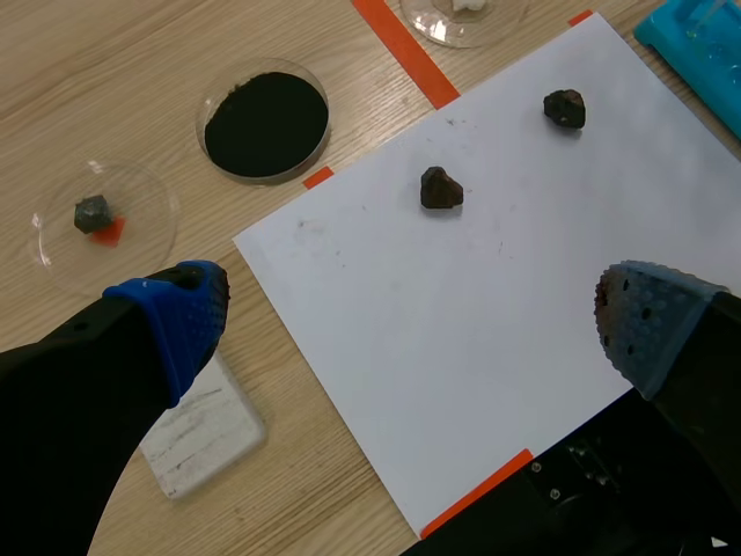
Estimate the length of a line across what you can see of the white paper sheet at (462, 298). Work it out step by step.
True span ≈ 29.7 cm
Edge pixels: (324, 386), (715, 140)
Apparent span = sqrt((715 - 324)^2 + (386 - 140)^2) = 462 px
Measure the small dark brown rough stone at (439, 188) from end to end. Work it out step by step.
True span ≈ 2.4 cm
Edge pixels: (422, 188), (462, 188)
Apparent span = 462 - 422 = 40 px
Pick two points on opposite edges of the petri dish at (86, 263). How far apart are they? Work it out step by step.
True span ≈ 9.1 cm
Edge pixels: (54, 282), (157, 179)
Apparent span = sqrt((157 - 54)^2 + (282 - 179)^2) = 146 px
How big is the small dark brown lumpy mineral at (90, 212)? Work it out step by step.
True span ≈ 2.1 cm
Edge pixels: (86, 198), (97, 231)
Apparent span = sqrt((97 - 86)^2 + (231 - 198)^2) = 35 px
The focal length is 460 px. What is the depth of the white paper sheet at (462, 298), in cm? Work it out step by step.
Depth = focal length * true span / apparent span = 460 * 29.7 / 462 = 29.6 cm
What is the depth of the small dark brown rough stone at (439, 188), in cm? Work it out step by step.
Depth = focal length * true span / apparent span = 460 * 2.4 / 40 = 27.6 cm
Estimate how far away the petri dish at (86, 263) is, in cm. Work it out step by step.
Depth = focal length * true span / apparent span = 460 * 9.1 / 146 = 28.7 cm
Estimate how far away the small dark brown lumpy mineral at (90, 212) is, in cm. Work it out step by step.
Depth = focal length * true span / apparent span = 460 * 2.1 / 35 = 27.6 cm
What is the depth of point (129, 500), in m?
0.254
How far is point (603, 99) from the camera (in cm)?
30.4
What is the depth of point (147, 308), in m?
0.084
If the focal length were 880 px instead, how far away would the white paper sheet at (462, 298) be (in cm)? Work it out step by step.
Depth = focal length * true span / apparent span = 880 * 29.7 / 462 = 56.6 cm
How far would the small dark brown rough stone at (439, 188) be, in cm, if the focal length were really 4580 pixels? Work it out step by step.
Depth = focal length * true span / apparent span = 4580 * 2.4 / 40 = 274.8 cm
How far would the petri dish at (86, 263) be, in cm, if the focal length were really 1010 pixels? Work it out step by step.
Depth = focal length * true span / apparent span = 1010 * 9.1 / 146 = 63.0 cm
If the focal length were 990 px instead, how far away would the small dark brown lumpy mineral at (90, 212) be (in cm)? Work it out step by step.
Depth = focal length * true span / apparent span = 990 * 2.1 / 35 = 59.4 cm
